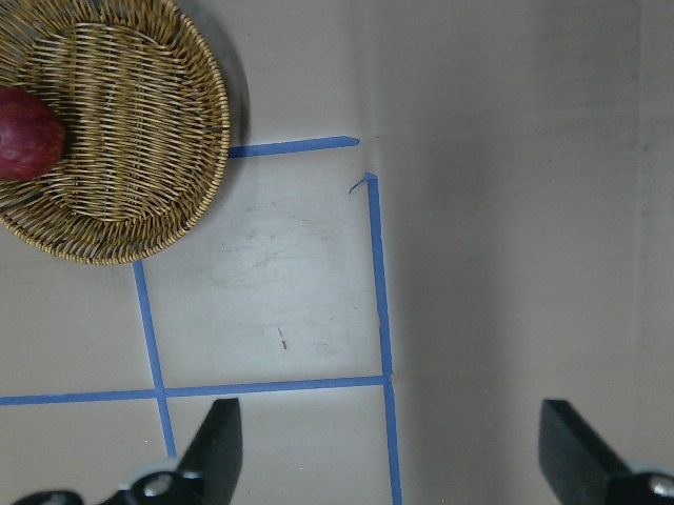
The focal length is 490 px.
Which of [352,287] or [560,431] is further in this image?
[352,287]

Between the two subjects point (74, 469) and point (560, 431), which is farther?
point (74, 469)

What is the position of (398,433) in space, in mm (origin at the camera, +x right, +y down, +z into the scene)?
(58, 185, 494)

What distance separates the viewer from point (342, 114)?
1.433ft

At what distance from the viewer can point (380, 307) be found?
46.9 centimetres

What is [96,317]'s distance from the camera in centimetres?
48.7

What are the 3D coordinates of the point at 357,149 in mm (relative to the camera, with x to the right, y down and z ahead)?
(14, -92, 442)

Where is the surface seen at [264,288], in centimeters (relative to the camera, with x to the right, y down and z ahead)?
(-7.4, 3.6, 47.2)

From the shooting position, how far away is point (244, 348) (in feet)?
1.591

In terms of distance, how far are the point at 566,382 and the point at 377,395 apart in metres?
0.184

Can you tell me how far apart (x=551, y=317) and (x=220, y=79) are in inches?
14.45

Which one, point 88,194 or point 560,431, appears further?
point 88,194

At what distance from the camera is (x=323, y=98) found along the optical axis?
43.5 centimetres

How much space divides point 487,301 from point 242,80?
0.997 ft

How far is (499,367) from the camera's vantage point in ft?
1.557

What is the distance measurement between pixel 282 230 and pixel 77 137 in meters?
0.205

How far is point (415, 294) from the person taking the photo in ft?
1.525

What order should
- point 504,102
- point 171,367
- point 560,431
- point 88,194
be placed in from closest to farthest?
1. point 560,431
2. point 504,102
3. point 88,194
4. point 171,367

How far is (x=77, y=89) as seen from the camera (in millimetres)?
436

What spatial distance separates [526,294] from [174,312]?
340 millimetres

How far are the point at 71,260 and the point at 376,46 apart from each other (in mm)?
355

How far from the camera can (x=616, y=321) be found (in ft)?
1.508

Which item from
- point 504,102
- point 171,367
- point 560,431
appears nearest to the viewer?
point 560,431
